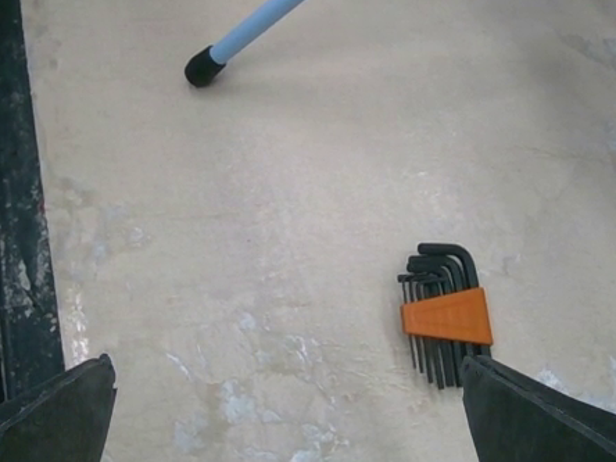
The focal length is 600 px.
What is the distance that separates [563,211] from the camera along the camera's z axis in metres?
0.362

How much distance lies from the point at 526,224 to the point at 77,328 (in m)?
0.269

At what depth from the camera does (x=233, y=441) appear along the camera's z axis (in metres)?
0.313

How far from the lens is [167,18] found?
0.438 m

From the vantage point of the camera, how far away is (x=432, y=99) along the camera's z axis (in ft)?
1.310

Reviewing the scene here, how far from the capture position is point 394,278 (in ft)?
1.142

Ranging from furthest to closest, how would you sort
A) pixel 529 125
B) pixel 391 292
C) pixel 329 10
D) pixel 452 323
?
pixel 329 10, pixel 529 125, pixel 391 292, pixel 452 323

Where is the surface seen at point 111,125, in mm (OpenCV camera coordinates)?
(-132, -71, 400)

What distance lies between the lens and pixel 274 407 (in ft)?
1.049

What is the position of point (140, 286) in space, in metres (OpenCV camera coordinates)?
(-0.098, 0.032, 0.351)

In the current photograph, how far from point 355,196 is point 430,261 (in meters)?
0.065

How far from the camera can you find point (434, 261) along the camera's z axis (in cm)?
33.5

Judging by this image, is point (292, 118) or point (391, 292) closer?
point (391, 292)

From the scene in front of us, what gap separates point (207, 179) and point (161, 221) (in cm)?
3.9

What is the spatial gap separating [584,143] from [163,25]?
30.1 cm

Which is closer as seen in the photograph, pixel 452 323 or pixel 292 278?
pixel 452 323

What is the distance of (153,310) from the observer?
0.345m

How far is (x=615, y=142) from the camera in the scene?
38.0cm

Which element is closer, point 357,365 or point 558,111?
point 357,365

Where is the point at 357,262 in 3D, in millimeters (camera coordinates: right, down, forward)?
(28, 19, 353)

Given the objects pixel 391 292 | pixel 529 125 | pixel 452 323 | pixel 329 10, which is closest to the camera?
pixel 452 323

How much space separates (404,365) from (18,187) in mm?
265

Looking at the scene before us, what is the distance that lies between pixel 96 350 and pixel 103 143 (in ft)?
0.455
